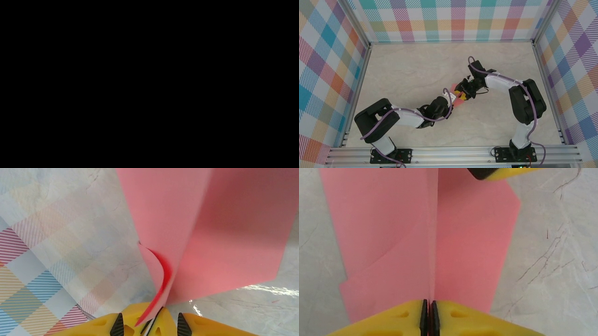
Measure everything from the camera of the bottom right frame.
If the end effector should aim straight at the folded pink paper at x=385, y=227, what in-plane move is needed? Tell me briefly.
Answer:
2.4 cm left and 0.4 cm up in the gripper's frame.
Guess how far the folded pink paper at x=385, y=227 is from the lens. Tell me briefly.
Answer:
14.2 cm or so.
